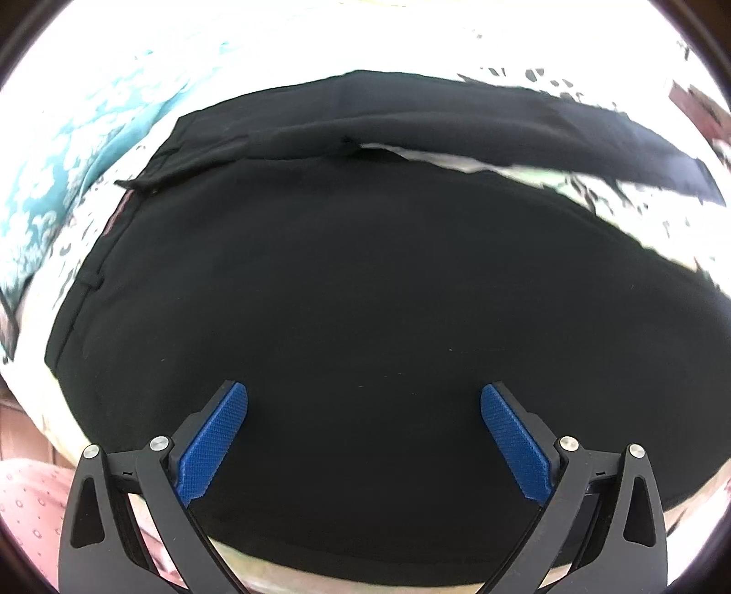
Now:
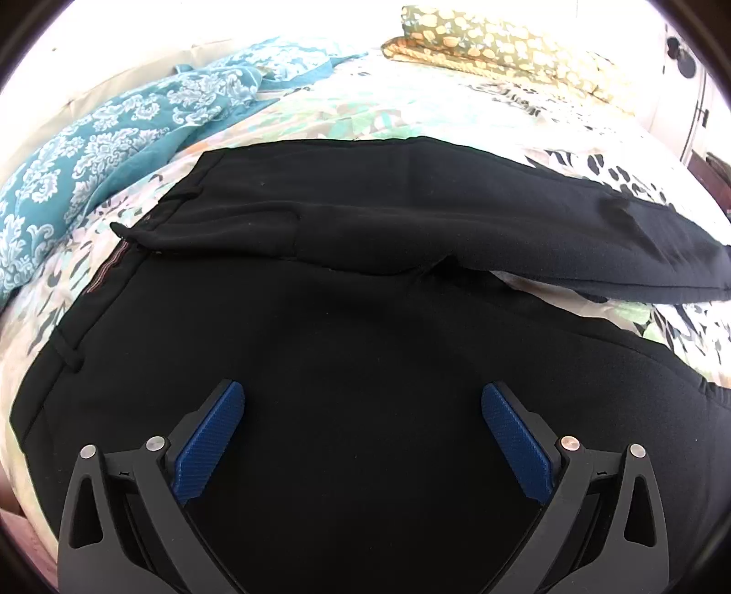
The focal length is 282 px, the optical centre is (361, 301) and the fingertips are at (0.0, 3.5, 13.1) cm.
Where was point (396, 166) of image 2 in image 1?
[330, 94]
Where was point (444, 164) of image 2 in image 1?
[374, 88]
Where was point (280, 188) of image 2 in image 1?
[241, 129]
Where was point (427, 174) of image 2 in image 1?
[358, 97]
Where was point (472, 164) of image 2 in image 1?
[400, 84]
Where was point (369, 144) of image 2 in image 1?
[311, 84]
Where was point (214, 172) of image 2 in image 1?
[190, 130]
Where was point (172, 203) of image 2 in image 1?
[160, 159]
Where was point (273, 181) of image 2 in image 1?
[236, 125]
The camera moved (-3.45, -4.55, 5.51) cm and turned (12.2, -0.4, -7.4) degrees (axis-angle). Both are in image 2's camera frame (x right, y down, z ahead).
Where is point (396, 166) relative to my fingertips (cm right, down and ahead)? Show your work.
Match in image 1: (330, 94)
Lens distortion: too large to triangulate
Estimated depth ≈ 21.1 cm
Right of the camera ≈ 2.9 cm
Down from the camera ≈ -11.1 cm
From the fingertips = (right, down, depth) − fingertips = (2.9, -11.1, 21.1) − (0.0, 3.5, 13.1) = (2.9, -14.6, 8.0) cm
Is that point where the fingertips would close? no
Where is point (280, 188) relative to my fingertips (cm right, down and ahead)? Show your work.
Match in image 1: (241, 129)
Lens distortion: too large to triangulate
Estimated depth ≈ 19.1 cm
Right of the camera ≈ -6.0 cm
Down from the camera ≈ -8.4 cm
From the fingertips = (right, down, depth) − fingertips = (-6.0, -8.4, 19.1) − (0.0, 3.5, 13.1) = (-6.0, -11.9, 6.0) cm
Is that point where the fingertips would close? no
